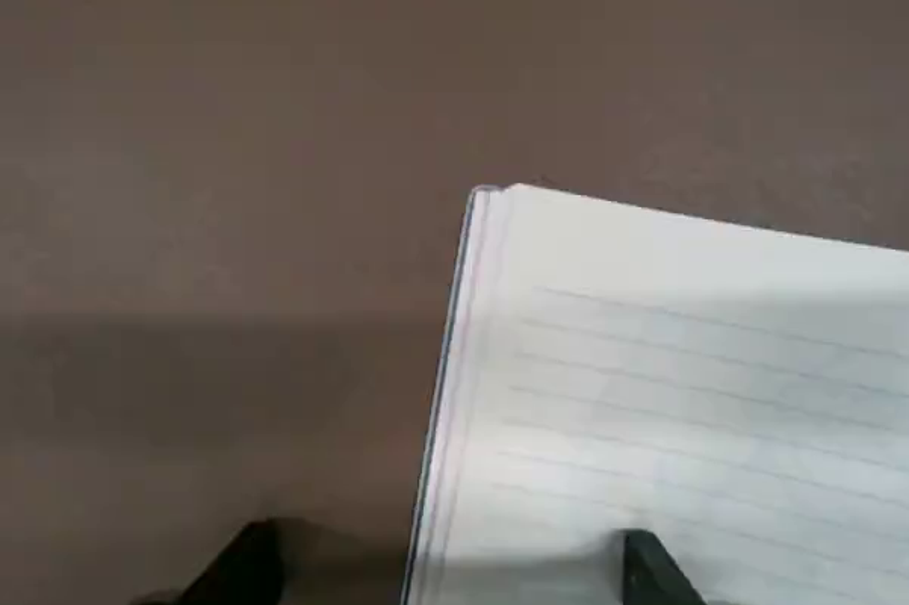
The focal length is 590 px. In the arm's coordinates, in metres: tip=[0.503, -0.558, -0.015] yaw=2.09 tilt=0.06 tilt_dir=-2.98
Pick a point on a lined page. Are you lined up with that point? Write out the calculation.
Lined page: pixel (710, 395)
Going straight down, the gripper lands at: (455, 532)
Error right in the image ≈ 0.060 m
Error up in the image ≈ 0.039 m
Image right, in the arm's axes = (cos(yaw), sin(yaw)) = (cos(2.09), sin(2.09)) = (-0.496, 0.868)
Image up, in the arm's axes = (-sin(yaw), cos(yaw)) = (-0.868, -0.496)
Move = error right × image right + error up × image up = 0.060 × (-0.496, 0.868) + 0.039 × (-0.868, -0.496) = (-0.064, 0.033) m
Target = tip + move = (0.503, -0.558) + (-0.064, 0.033) = (0.439, -0.525) m
Distance to move = √((-0.064)² + 0.033²) = 0.072 m
Lined up (within 0.02 m)? 0.072 ≥ 0.02, so no
